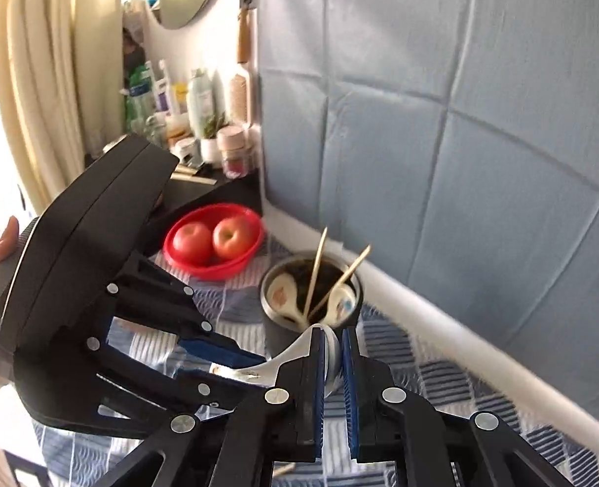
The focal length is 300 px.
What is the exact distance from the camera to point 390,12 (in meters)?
0.284

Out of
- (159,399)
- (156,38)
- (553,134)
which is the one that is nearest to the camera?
(159,399)

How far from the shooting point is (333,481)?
0.914 feet

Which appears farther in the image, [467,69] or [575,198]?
[467,69]

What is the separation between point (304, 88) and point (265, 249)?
0.299 metres

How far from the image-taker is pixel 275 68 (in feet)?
1.576

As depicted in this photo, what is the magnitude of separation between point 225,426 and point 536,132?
35.2 centimetres

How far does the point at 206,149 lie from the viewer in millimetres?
658

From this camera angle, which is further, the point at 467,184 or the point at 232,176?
the point at 232,176

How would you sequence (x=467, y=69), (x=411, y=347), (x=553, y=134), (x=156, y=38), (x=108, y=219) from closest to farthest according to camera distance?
(x=108, y=219)
(x=553, y=134)
(x=467, y=69)
(x=411, y=347)
(x=156, y=38)

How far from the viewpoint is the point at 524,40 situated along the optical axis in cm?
19.1

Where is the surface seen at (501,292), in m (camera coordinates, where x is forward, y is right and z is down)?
(0.346, 0.274, 0.064)

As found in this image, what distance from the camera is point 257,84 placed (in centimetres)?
53.7

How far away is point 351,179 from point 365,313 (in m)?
0.215

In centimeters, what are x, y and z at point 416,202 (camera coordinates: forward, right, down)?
(39.8, 16.1, -5.9)

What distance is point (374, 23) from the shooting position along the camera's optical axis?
0.308 metres

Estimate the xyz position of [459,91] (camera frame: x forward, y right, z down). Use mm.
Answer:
(277, 175, -175)

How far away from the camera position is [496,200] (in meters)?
0.301

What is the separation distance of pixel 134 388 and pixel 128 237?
3.31 inches

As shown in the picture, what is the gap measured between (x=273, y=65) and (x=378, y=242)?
0.367 meters

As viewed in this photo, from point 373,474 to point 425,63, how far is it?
0.497m

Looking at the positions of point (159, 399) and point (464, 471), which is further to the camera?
point (159, 399)

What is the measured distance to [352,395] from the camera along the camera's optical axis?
0.081 meters
